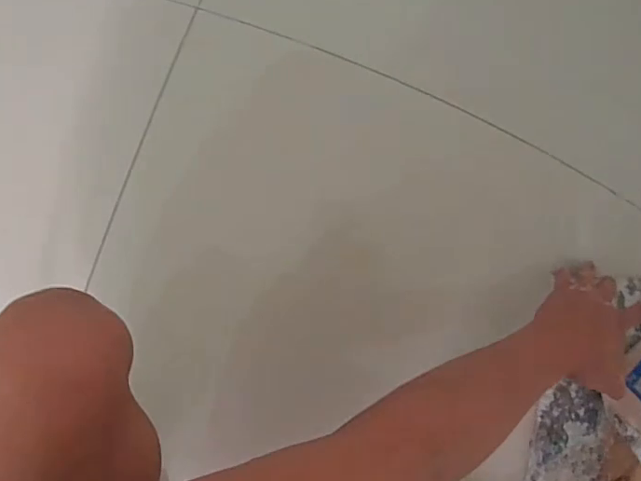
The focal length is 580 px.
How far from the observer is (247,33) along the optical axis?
0.599 metres

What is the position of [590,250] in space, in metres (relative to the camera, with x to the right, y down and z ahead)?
(0.339, 0.007, 0.659)

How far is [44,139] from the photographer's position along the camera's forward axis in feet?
1.977

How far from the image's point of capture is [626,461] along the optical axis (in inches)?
23.77

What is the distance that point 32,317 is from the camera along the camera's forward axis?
0.996 ft

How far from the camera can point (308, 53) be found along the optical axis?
60.4cm

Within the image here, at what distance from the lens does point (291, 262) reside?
61.6cm

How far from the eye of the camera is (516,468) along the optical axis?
602 mm

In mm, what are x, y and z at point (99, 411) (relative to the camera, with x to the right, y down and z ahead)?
(-122, 96, 295)

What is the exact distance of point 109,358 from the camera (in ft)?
1.061

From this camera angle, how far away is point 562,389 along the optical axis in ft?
1.970
